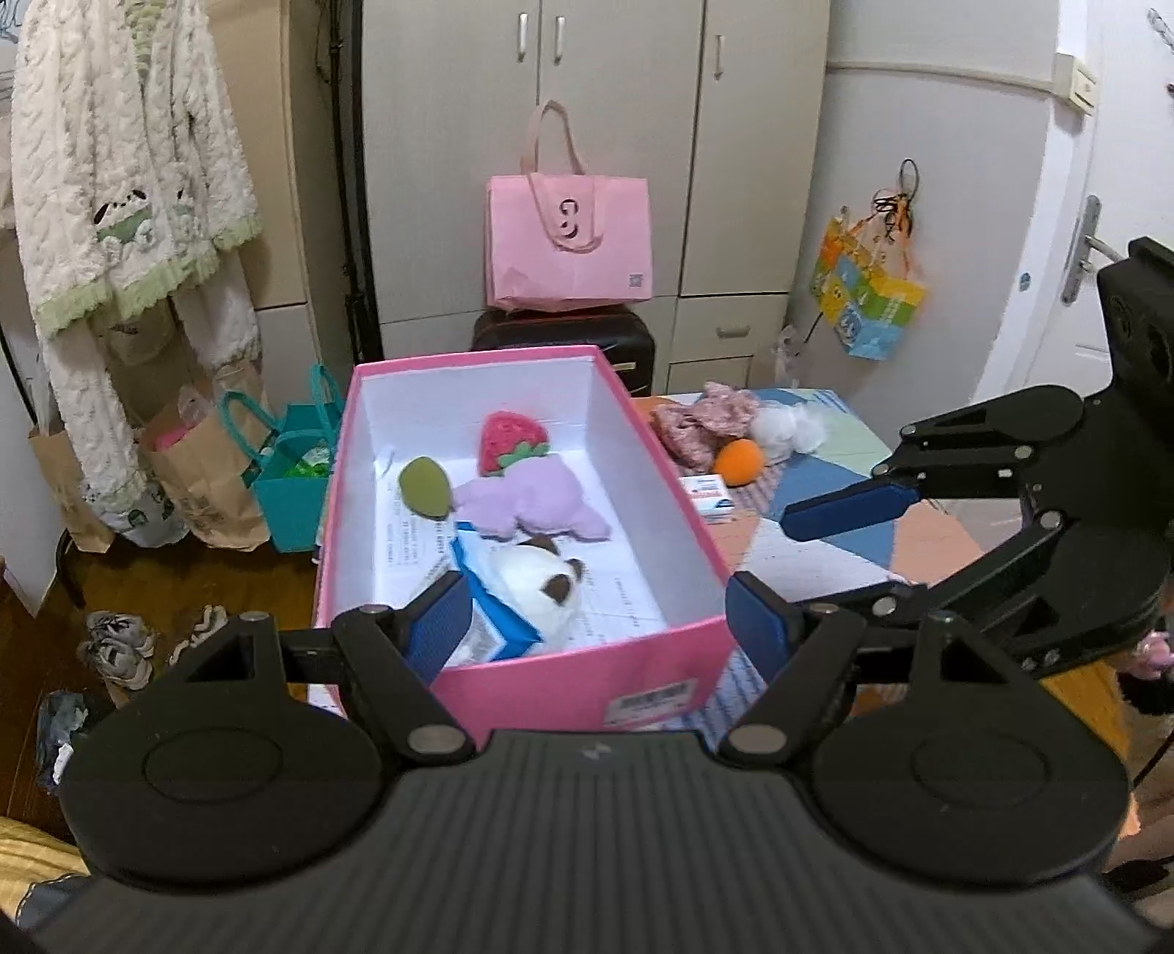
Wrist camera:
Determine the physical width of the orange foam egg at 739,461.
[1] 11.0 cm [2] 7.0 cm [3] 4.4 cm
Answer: 3
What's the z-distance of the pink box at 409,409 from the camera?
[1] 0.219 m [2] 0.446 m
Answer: 2
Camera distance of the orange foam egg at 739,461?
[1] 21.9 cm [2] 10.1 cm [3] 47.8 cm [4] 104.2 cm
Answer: 3
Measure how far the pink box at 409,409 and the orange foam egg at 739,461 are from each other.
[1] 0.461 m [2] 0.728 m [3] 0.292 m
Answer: 3
